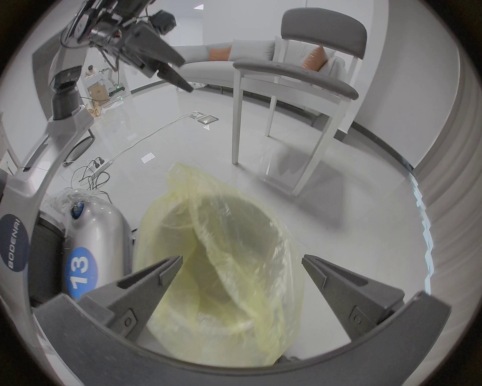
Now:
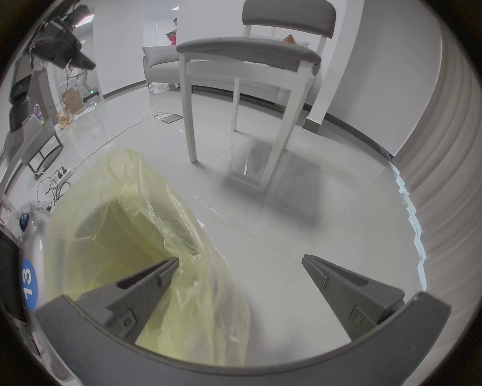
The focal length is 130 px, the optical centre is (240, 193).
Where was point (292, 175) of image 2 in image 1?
[320, 182]
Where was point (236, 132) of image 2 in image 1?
[269, 137]
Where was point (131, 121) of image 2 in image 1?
[167, 119]
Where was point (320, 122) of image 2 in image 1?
[346, 131]
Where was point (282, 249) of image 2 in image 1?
[310, 245]
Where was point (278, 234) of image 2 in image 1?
[307, 232]
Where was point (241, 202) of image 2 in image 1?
[278, 203]
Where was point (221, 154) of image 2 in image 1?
[258, 158]
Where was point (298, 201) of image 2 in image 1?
[325, 206]
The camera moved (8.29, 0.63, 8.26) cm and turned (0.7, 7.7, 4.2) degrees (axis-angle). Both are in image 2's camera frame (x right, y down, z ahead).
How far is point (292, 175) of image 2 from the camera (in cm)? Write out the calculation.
Same point in image 1: (320, 182)
Lens distortion: too large to triangulate
Depth ≈ 58.4 cm
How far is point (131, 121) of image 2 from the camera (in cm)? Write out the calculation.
Same point in image 1: (167, 119)
Lens distortion: too large to triangulate
Depth ≈ 80.2 cm
